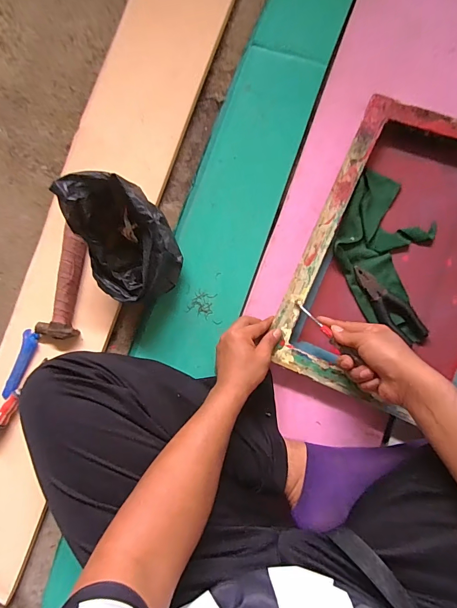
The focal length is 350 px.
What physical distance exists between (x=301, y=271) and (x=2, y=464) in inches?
24.77

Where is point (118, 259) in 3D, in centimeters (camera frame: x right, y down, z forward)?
(-18.8, -7.5, 59.1)

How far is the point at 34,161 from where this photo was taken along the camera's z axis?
27.20 inches

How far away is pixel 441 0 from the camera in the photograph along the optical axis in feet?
1.994

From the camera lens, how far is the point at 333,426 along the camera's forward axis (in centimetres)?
56.8

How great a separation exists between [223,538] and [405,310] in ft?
1.379

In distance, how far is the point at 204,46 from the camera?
2.173 ft

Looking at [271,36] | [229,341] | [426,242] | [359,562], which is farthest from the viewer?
[271,36]

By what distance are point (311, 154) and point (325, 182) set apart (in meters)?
0.056

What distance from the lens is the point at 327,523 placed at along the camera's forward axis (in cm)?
47.3

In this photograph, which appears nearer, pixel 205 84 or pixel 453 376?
pixel 453 376

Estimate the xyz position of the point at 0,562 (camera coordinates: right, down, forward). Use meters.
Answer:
(-0.399, 0.453, 0.583)

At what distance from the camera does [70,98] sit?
27.34 inches

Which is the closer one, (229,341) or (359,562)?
(359,562)

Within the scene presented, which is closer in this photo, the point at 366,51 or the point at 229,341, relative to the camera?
the point at 229,341

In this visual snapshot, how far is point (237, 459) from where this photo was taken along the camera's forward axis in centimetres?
48.3

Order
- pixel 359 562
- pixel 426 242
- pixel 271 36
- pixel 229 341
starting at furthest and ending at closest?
pixel 271 36 → pixel 426 242 → pixel 229 341 → pixel 359 562

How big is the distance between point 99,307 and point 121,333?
6.3 centimetres

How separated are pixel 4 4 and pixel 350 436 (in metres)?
1.055

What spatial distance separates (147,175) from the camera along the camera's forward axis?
0.648m

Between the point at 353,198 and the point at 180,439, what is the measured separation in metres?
0.459

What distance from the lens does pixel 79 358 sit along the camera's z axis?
52.1cm

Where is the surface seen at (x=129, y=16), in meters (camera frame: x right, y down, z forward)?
(-0.188, -0.542, 0.676)
